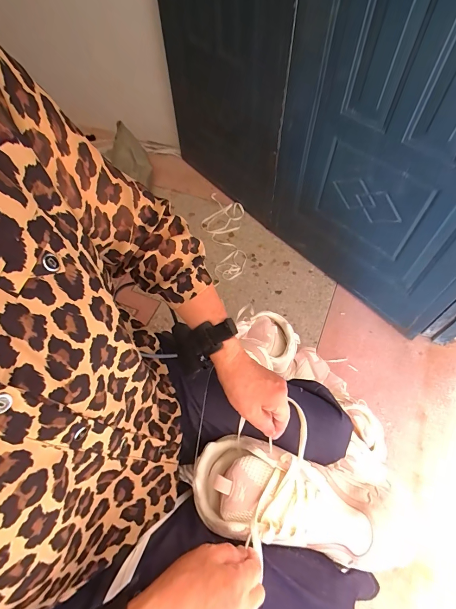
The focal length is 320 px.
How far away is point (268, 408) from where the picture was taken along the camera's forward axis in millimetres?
361

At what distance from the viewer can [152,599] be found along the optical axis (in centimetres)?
26.2

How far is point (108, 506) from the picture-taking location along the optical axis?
1.047 feet

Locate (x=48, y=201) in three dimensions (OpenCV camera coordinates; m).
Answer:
(-0.126, -0.072, 0.222)

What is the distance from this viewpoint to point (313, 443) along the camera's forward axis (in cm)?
40.9

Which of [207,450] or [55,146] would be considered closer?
[55,146]

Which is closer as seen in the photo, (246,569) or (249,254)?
(246,569)

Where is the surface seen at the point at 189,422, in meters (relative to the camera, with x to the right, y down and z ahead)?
(-0.054, 0.165, 0.444)

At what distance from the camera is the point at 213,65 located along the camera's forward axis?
1017 millimetres

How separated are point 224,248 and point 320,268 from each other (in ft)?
1.189

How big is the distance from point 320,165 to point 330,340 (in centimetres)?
52.1

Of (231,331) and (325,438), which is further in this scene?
(325,438)

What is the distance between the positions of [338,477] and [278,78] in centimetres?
92.1

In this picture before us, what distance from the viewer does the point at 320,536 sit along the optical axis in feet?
1.211

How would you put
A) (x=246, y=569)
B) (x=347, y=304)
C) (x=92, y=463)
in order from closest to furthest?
(x=92, y=463)
(x=246, y=569)
(x=347, y=304)

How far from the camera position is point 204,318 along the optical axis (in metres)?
0.358

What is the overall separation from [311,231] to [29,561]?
3.407ft

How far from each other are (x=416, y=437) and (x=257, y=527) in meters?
0.696

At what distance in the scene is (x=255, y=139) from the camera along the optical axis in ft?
3.465

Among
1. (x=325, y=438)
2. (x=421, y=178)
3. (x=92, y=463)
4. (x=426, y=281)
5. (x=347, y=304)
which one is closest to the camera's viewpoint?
(x=92, y=463)

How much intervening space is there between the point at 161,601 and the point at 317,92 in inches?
37.93

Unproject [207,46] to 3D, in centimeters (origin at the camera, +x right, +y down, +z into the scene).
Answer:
(-6.5, -80.7, 98.9)

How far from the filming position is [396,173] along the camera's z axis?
2.401 ft
